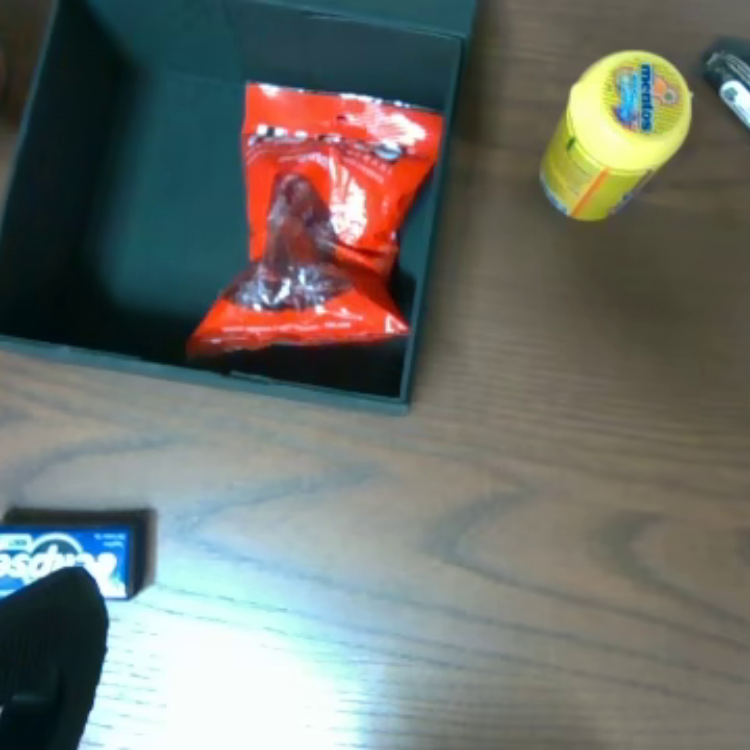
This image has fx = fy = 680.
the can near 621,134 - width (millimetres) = 54
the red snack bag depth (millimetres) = 350
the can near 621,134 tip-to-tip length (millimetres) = 91
